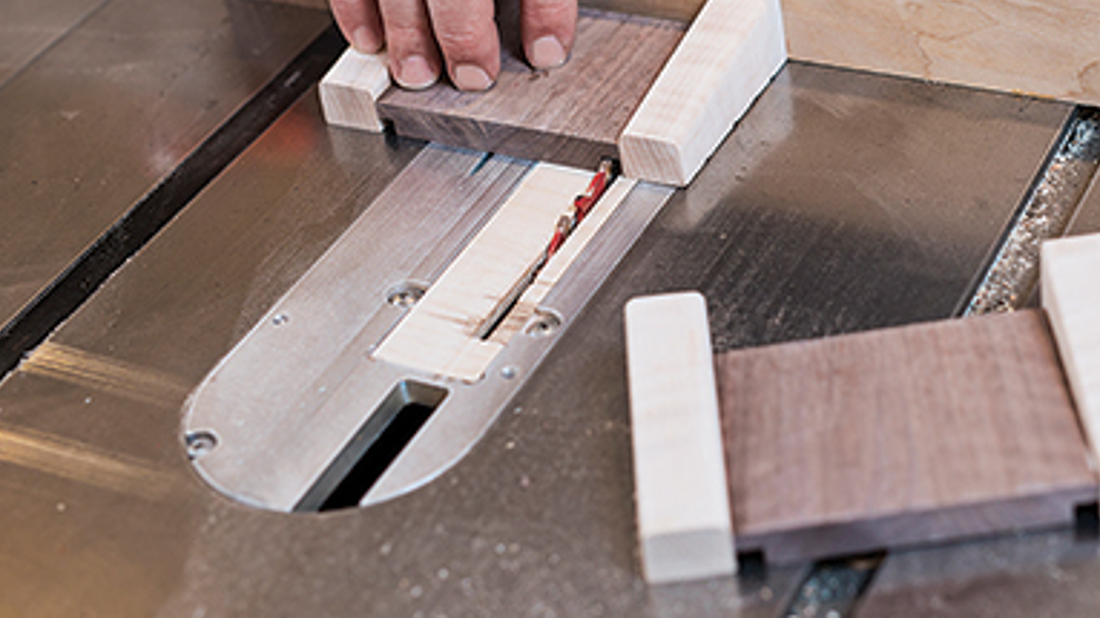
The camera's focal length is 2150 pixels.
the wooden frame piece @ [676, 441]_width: 0.026 meters
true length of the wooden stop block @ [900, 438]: 0.107 meters
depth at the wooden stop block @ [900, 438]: 0.655 meters
